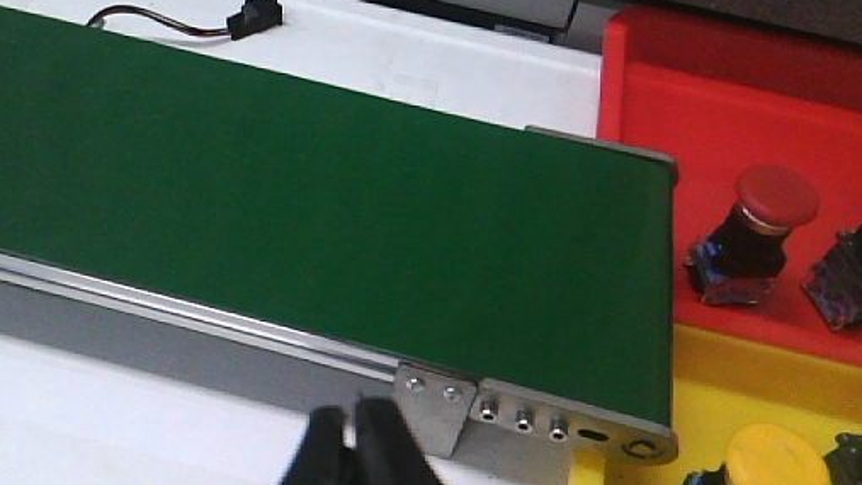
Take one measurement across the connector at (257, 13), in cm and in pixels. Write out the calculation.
True size ≈ 3.7 cm
Endpoints: (228, 25), (279, 6)
Size in pixels = √((279 − 228)² + (25 − 6)²) = 54 px
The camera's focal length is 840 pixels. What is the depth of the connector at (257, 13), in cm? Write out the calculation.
Distance = focal length × true size / size in pixels = 840 × 3.7 / 54 = 57.6 cm
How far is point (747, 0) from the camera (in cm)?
51.6
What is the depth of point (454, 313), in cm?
35.5
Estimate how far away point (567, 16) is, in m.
0.584
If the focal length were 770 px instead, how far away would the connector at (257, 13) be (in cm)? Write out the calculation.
Distance = focal length × true size / size in pixels = 770 × 3.7 / 54 = 52.8 cm
